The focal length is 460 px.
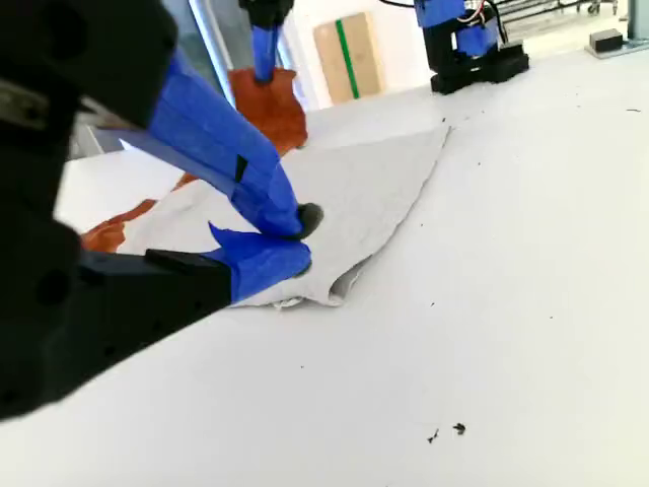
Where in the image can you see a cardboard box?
[350,56]

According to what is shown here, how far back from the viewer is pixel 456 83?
58.2cm
